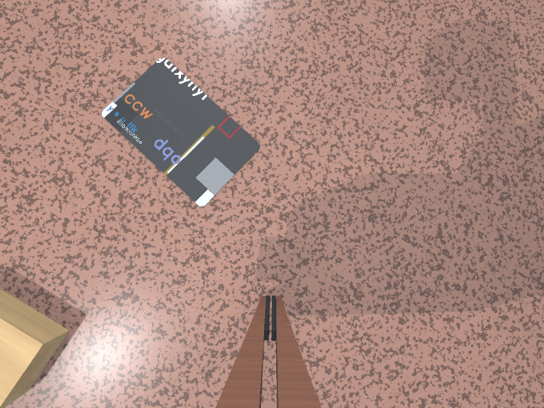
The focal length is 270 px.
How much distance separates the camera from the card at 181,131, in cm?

about 17.0 centimeters

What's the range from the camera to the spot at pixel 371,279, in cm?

about 16.9 centimeters

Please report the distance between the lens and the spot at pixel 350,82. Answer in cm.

about 18.2 centimeters

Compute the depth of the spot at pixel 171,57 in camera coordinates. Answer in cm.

about 17.6 centimeters

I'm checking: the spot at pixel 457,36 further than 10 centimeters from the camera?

yes

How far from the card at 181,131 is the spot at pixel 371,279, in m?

about 0.149 meters

